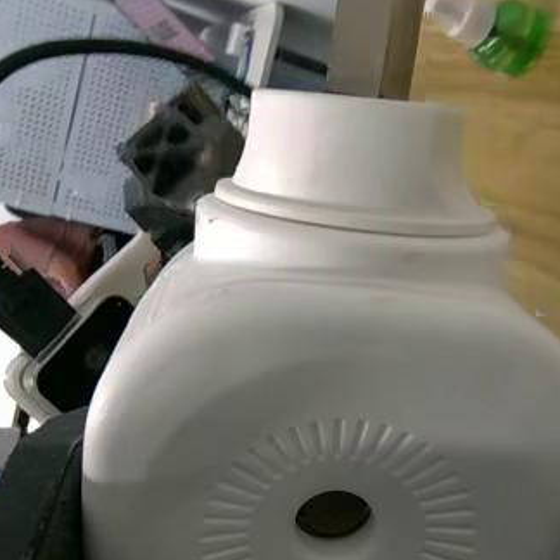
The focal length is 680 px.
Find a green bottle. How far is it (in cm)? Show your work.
Position in the image: (503, 33)
Opposite edges: (470, 54), (497, 0)
Apparent span = √((497 − 470)² + (54 − 0)²) = 60 px
Physical span ≈ 3.7 cm
Depth = focal length × physical span ÷ apparent span = 680 × 3.7 ÷ 60 = 41.9 cm
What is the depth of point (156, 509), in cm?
7.1
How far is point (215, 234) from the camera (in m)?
0.077
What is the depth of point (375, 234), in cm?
6.9
